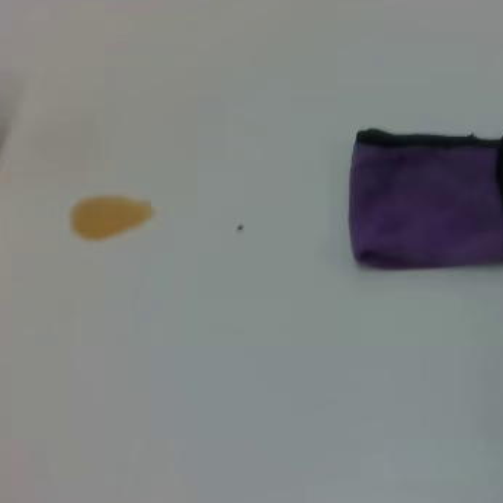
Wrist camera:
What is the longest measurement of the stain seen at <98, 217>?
5.5 centimeters
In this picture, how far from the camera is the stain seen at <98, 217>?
61.3 centimeters
